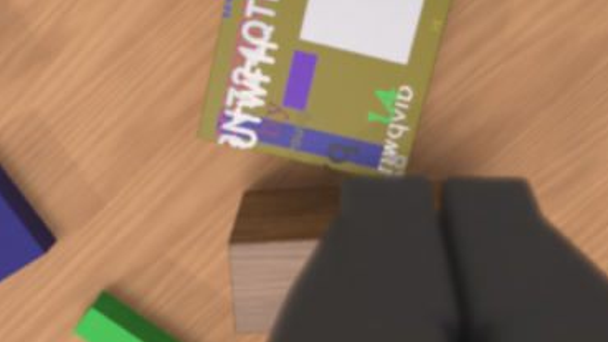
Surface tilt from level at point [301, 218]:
90°
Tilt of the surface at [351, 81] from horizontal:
0°
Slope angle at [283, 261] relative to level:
0°
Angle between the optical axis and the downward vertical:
16°
